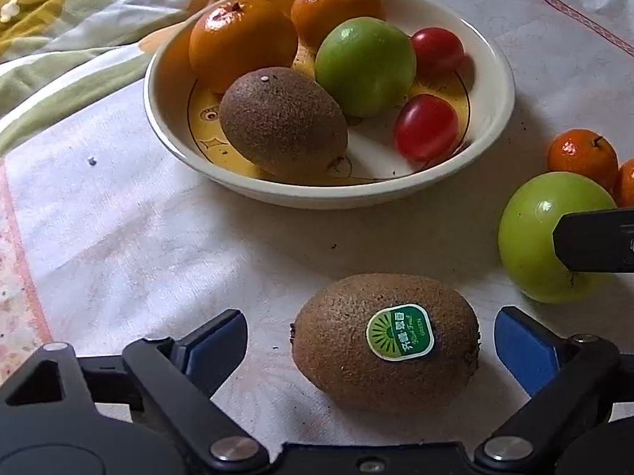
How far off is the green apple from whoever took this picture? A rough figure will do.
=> 169 millimetres
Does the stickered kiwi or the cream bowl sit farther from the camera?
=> the cream bowl
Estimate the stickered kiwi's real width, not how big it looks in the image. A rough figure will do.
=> 64 millimetres
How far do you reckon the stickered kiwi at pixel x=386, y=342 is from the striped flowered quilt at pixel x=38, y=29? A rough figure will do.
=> 791 millimetres
